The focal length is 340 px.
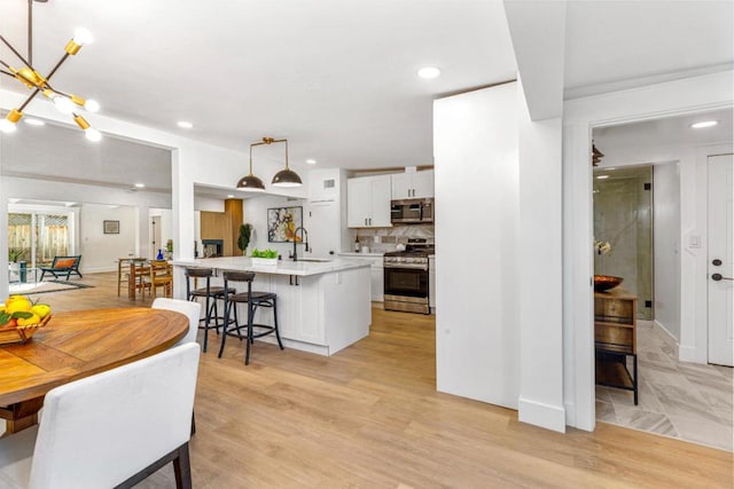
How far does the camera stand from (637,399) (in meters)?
2.52

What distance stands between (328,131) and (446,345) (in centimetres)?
275

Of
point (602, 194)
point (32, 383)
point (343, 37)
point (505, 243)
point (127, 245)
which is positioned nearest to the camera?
point (32, 383)

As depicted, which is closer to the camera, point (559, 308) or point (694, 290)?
point (559, 308)

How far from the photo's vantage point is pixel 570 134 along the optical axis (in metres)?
2.27

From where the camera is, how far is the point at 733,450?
6.54 ft

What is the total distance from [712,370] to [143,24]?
5.25 meters

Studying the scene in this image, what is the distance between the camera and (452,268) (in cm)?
273

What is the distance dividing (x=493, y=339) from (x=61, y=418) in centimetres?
244

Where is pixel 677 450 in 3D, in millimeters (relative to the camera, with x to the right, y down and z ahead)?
(1851, 1231, 2000)

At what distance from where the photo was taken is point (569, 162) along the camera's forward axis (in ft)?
7.38

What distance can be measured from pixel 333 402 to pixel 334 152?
3.62m

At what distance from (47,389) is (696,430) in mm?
3494

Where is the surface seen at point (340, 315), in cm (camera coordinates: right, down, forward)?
(-30, 80, 378)

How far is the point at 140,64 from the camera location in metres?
2.35

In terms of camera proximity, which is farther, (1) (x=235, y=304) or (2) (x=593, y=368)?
(1) (x=235, y=304)

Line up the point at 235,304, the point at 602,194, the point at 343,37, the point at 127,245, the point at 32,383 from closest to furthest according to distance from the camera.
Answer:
1. the point at 32,383
2. the point at 343,37
3. the point at 235,304
4. the point at 602,194
5. the point at 127,245

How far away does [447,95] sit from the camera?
114 inches

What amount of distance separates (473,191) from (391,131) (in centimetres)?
175

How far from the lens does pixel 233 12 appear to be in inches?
69.9

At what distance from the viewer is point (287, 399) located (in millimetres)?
2648

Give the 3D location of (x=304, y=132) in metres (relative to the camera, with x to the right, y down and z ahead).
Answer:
(-0.75, -1.35, 4.04)

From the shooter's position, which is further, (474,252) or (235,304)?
(235,304)
